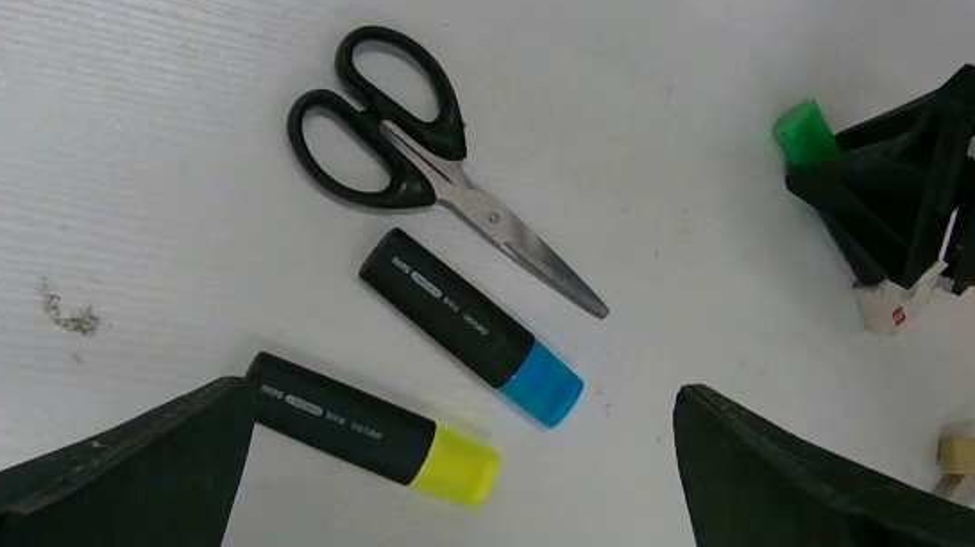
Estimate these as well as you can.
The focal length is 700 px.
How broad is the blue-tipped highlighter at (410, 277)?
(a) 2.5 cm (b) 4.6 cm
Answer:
a
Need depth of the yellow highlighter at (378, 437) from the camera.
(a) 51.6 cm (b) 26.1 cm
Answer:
b
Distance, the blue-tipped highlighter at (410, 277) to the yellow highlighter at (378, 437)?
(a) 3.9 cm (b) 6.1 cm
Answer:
b
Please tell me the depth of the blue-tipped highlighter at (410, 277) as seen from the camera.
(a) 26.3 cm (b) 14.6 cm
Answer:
a
